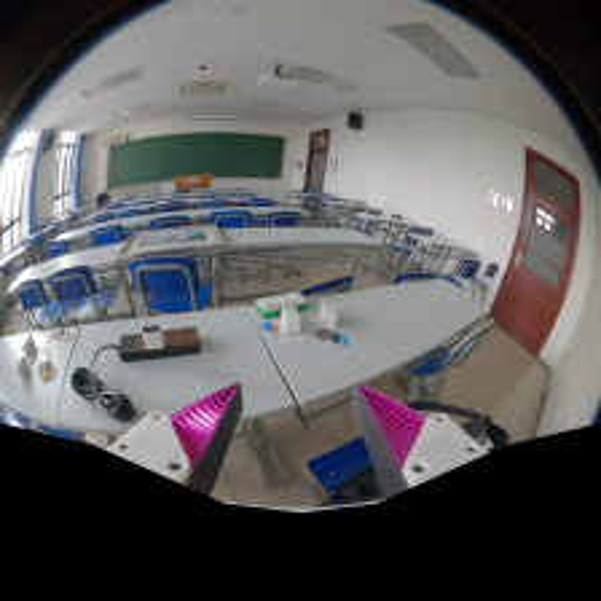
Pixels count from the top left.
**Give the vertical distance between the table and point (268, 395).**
0 mm

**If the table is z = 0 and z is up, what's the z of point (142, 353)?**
22 mm

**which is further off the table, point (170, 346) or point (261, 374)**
point (170, 346)

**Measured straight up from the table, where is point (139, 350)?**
30 mm

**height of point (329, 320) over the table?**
29 mm

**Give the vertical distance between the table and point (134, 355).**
18 mm

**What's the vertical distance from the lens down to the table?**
414 mm

